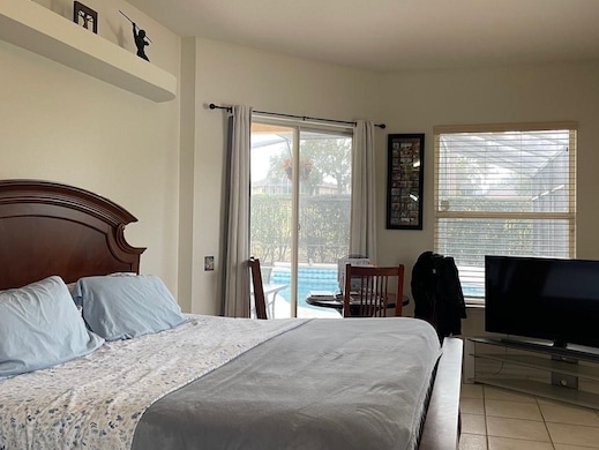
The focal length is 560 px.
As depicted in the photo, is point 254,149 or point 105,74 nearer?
point 105,74

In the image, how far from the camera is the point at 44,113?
304 centimetres

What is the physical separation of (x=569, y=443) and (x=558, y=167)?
2365mm

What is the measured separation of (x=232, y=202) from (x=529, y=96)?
8.88ft

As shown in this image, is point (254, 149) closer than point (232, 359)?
No

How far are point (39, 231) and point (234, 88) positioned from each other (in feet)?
6.97

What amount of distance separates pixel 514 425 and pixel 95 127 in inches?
129

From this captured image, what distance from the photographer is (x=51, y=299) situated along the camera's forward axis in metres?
2.46

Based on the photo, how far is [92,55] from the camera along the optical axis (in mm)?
2996

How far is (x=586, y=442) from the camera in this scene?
3363 mm

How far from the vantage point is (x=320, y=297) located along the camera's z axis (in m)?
4.51

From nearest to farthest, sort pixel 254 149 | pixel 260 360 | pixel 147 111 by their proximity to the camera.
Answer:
pixel 260 360 → pixel 147 111 → pixel 254 149

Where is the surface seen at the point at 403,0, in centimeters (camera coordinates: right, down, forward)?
(65, -141, 347)

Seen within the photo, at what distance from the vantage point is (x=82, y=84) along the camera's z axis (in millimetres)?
3308

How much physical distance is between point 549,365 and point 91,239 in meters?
3.42

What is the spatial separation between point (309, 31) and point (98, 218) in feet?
6.67

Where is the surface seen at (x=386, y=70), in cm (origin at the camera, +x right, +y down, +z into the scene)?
(79, -140, 503)

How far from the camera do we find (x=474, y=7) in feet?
11.6

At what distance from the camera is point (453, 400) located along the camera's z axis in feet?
6.84

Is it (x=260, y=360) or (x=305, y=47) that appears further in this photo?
(x=305, y=47)

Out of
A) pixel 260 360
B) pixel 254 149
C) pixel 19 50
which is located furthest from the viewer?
pixel 254 149

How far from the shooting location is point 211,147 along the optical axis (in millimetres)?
4391

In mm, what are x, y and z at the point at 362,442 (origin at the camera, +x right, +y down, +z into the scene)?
(169, 579, 1481)
